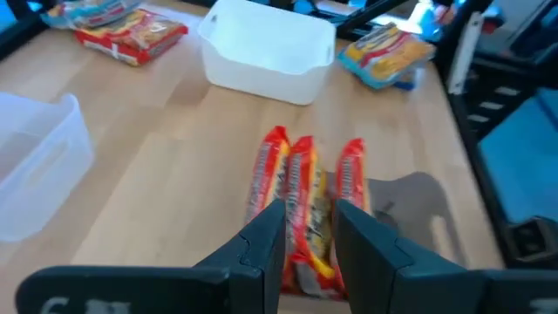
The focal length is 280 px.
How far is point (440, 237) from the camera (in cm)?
35.6
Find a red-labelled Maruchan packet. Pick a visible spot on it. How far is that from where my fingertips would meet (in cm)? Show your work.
Where the fingertips would meet: at (307, 209), depth ~ 11.0 cm
Red-labelled Maruchan packet: at (309, 203), depth ~ 22.5 cm
Forward = object depth - fingertip depth = 22.5 - 11.0 = 11.5 cm
Right of the fingertips ~ 1.2 cm
Down from the fingertips ~ 1.6 cm
Distance = sqrt(forward**2 + right**2 + down**2) = sqrt(11.5**2 + 1.2**2 + 1.6**2) = 11.7 cm
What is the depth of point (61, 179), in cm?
28.3
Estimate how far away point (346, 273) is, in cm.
8.7
